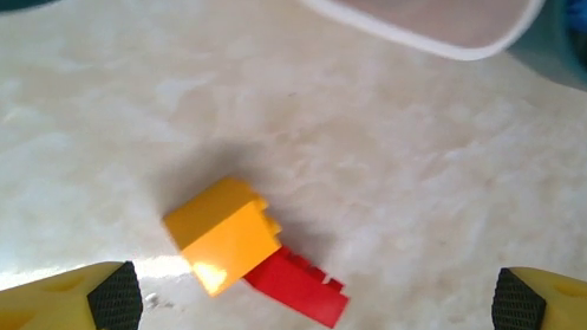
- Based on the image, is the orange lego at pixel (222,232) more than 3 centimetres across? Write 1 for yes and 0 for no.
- 1
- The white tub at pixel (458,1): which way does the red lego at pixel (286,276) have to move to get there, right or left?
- right
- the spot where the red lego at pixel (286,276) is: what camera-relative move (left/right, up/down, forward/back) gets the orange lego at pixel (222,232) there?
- 2.6 centimetres to the right, 2.8 centimetres down, 2.5 centimetres forward
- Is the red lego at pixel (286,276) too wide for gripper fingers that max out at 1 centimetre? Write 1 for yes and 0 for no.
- 1
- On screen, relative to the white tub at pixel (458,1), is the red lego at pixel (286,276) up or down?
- down
